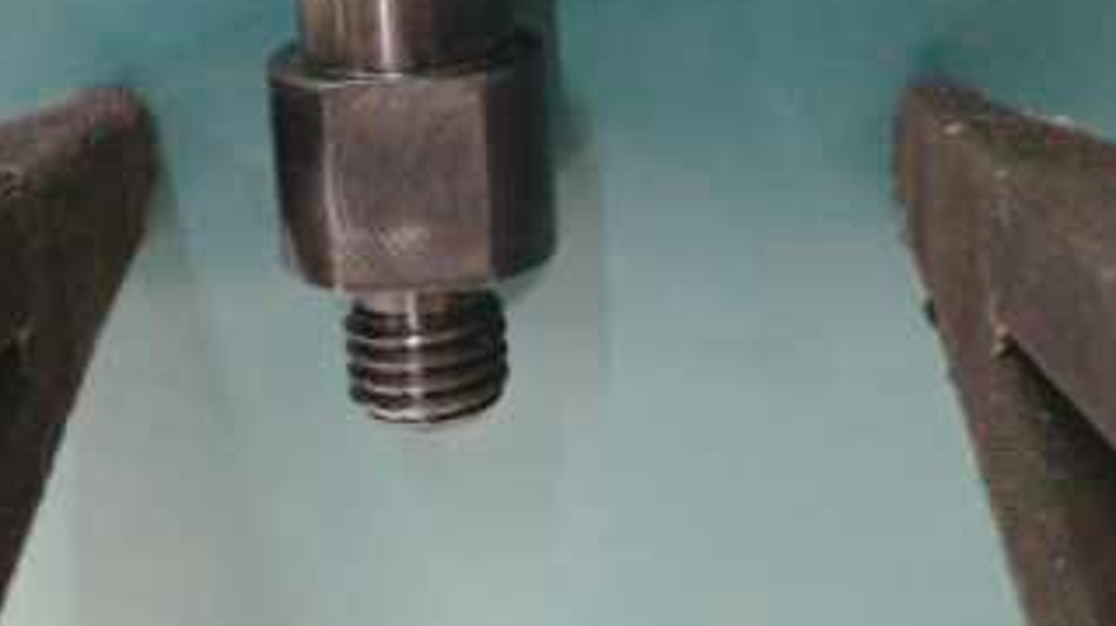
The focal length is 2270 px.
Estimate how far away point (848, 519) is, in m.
0.18
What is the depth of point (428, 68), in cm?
15.5
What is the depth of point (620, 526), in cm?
18.1
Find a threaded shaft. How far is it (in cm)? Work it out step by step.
Pixel: (428, 361)
Edge pixels: (352, 362), (506, 356)
Size in the image = √((506 - 352)² + (362 - 356)²) = 154 px
Real size ≈ 1.1 cm
Distance = focal length × real size / size in the image = 2270 × 1.1 / 154 = 16.2 cm
